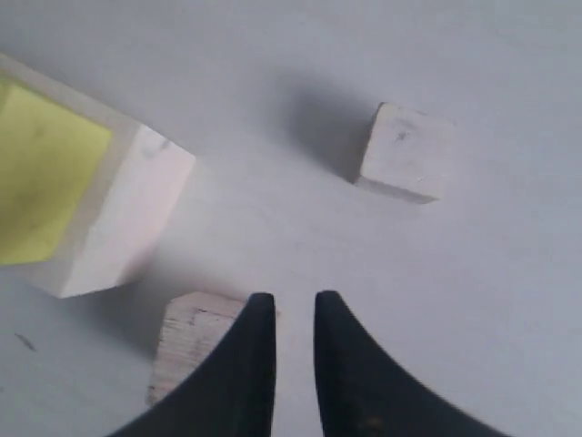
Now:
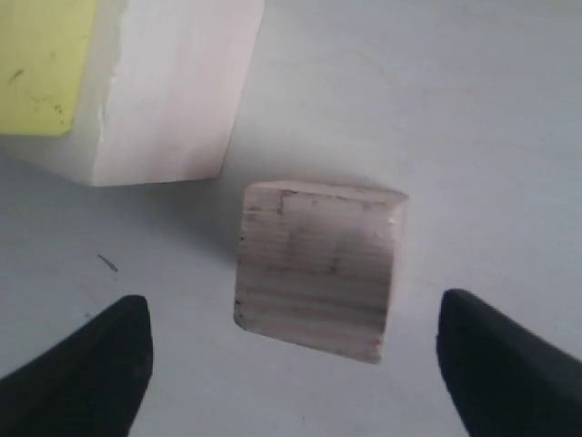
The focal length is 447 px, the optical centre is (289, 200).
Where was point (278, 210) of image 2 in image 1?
[191, 322]
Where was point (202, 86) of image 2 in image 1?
[144, 221]
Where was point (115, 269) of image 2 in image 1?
[31, 348]
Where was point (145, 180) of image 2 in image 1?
[91, 290]
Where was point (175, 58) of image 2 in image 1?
[132, 208]
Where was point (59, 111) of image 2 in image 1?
[49, 246]
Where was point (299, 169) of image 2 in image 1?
[205, 283]
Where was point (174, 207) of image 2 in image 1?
[95, 301]
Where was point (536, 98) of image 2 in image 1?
[364, 256]
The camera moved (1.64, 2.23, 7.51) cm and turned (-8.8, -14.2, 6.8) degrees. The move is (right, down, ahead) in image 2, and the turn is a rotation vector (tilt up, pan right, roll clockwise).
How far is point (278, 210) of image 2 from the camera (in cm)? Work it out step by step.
Match in image 1: (191, 322)
Lens distortion: small
Without the rotation = (191, 322) rotated by (8.8, 14.2, -6.8) degrees = (315, 253)
Shift in y = 253 - 210 = 43 px
Pixels from centre = 253 - 200 = 53 px
Depth = (focal length * move down - pixels from centre * move ahead) / shift = (447 * 2.23 - 53 * 7.51) / 43 = (996.81 - 398.03) / 43 = 598.78 / 43 = 13.9 cm
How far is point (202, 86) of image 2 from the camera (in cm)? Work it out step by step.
Match in image 1: (144, 221)
Lens distortion: small
Without the rotation = (144, 221) rotated by (8.8, 14.2, -6.8) degrees = (259, 162)
Shift in y = 162 - 86 = 76 px
Pixels from centre = 162 - 200 = -38 px
Depth = (focal length * move down - pixels from centre * move ahead) / shift = (447 * 2.23 - (-38) * 7.51) / 76 = (996.81 - (-285.38)) / 76 = 1282.19 / 76 = 16.9 cm
